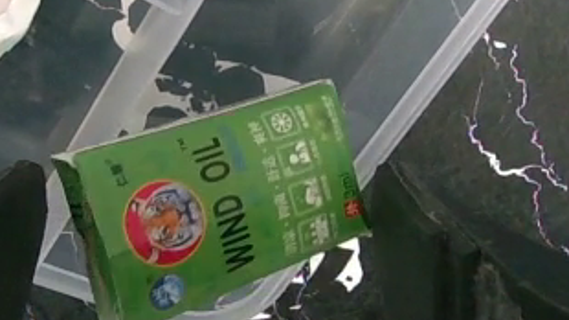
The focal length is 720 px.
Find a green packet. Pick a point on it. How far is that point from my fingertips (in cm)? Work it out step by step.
Where the fingertips would meet: at (207, 174), depth ~ 14.9 cm
Green packet: at (191, 210), depth ~ 12.7 cm
Forward = object depth - fingertip depth = 12.7 - 14.9 = -2.2 cm
Right of the fingertips ~ -0.2 cm
Down from the fingertips ~ 0.4 cm
Total distance = sqrt(forward**2 + right**2 + down**2) = sqrt((-2.2)**2 + (-0.2)**2 + 0.4**2) = 2.2 cm
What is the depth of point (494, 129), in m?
0.196
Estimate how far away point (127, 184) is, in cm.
12.3
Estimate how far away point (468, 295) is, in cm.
8.9
